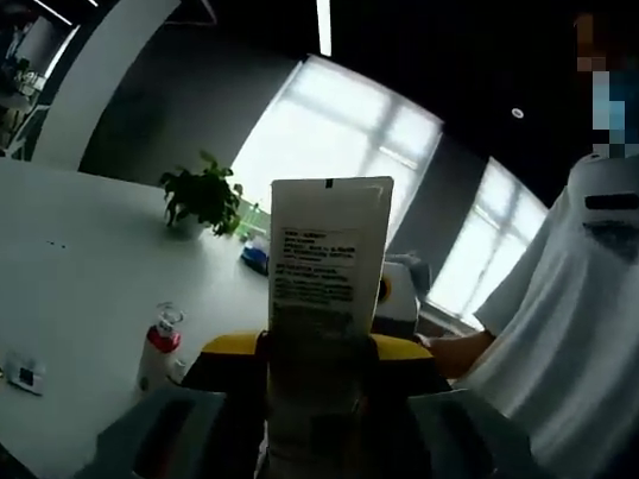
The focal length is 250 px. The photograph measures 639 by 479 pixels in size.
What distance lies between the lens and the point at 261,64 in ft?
7.63

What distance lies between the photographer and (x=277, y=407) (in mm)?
108

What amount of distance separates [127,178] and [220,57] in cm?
189.2

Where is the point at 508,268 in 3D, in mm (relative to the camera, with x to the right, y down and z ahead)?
(2378, 397, 2496)

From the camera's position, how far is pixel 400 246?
8.047 feet

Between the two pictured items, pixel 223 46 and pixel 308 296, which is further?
pixel 223 46

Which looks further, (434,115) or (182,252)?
(434,115)

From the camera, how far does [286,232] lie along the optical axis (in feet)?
0.31

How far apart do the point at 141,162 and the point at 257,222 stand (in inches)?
66.40

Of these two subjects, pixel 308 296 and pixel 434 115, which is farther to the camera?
pixel 434 115

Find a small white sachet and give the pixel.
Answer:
[25, 376]

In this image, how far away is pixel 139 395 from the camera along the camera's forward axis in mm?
244

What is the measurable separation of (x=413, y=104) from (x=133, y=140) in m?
3.42

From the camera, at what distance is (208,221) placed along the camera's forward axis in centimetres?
93.5

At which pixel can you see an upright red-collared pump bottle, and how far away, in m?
(159, 346), 0.239 m

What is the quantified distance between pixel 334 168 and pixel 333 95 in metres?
0.84

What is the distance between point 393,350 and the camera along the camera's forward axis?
91 millimetres

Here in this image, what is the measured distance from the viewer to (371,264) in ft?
0.31

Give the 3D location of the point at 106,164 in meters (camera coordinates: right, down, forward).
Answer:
(-2.820, -0.942, 2.334)
